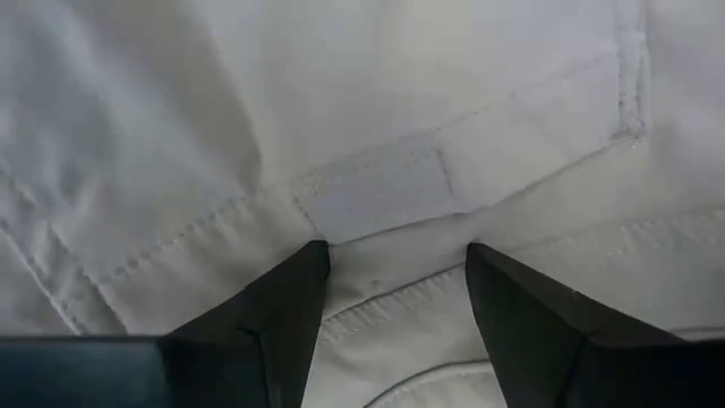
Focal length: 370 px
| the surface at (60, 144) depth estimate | 9.5 centimetres |
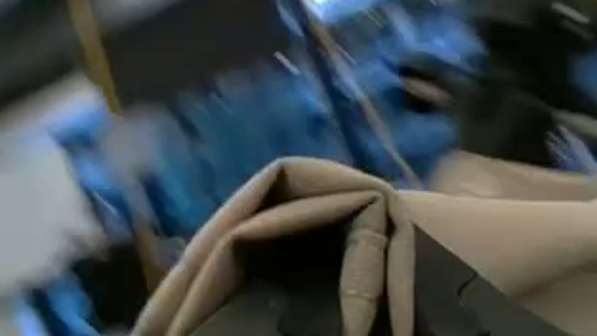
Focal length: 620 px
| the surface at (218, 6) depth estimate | 182.1 centimetres |
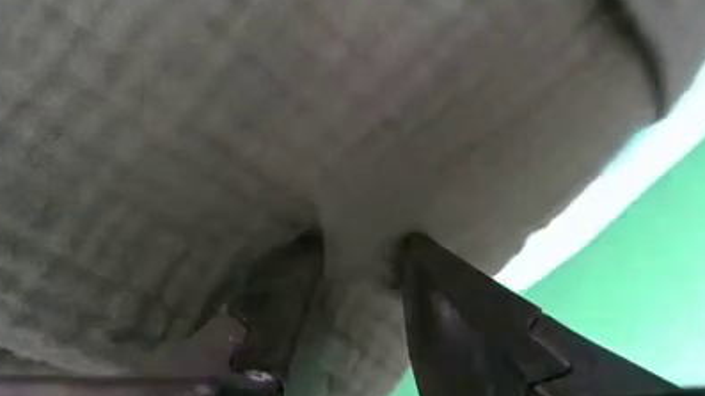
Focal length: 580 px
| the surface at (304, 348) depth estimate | 7.6 centimetres |
